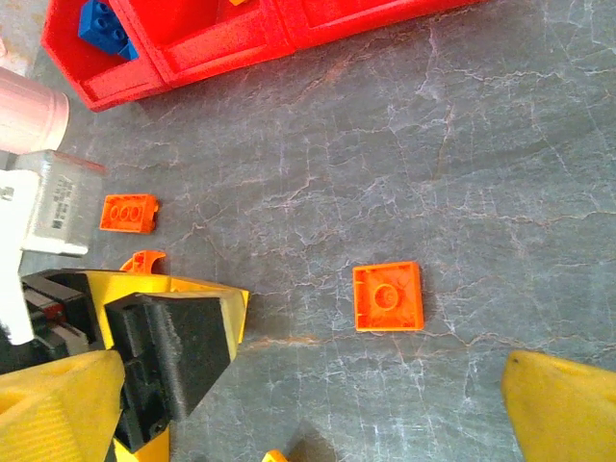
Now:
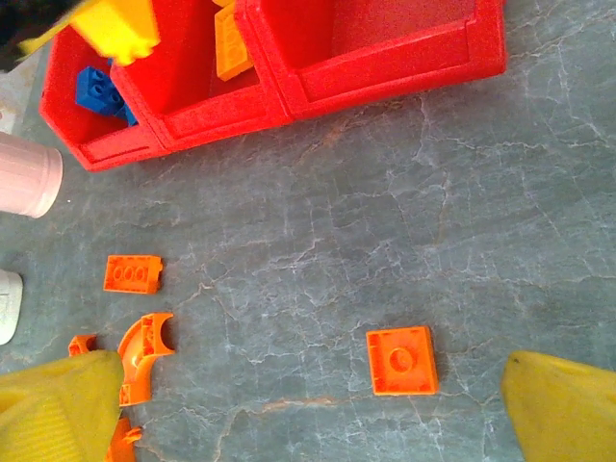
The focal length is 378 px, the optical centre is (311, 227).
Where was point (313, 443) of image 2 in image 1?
[293, 381]
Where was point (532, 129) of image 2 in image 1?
[547, 57]
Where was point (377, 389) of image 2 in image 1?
[360, 325]
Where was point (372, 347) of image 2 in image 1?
[358, 283]
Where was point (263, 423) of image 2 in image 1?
[245, 362]
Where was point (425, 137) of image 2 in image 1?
[432, 69]
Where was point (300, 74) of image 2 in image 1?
out of view
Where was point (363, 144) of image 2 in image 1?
[366, 79]
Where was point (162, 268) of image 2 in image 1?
[157, 208]
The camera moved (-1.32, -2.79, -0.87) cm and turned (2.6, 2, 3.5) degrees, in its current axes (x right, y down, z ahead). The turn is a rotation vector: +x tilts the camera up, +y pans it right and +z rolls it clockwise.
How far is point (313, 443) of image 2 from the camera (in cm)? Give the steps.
Same point in image 1: (293, 381)
Lens distortion: small
With the camera's turn undone = (293, 381) rotated by (-2.6, -2, -3.5) degrees = (289, 403)
Shift in y = 403 − 443 = -40 px
Pixels from centre = 403 − 227 = 176 px
Depth = (focal length × move down − pixels from centre × move ahead) / shift = (378 × (-2.79) − 176 × (-0.87)) / (-40) = (-1054.62 − (-153.12)) / (-40) = -901.5 / (-40) = 22.5 cm
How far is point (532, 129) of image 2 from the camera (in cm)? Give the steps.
Same point in image 1: (547, 57)
Lens distortion: small
With the camera's turn undone = (547, 57) rotated by (-2.6, -2, -3.5) degrees = (515, 67)
Shift in y = 67 − 129 = -62 px
Pixels from centre = 67 − 227 = -160 px
Depth = (focal length × move down − pixels from centre × move ahead) / shift = (378 × (-2.79) − (-160) × (-0.87)) / (-62) = (-1054.62 − 139.2) / (-62) = -1193.82 / (-62) = 19.3 cm
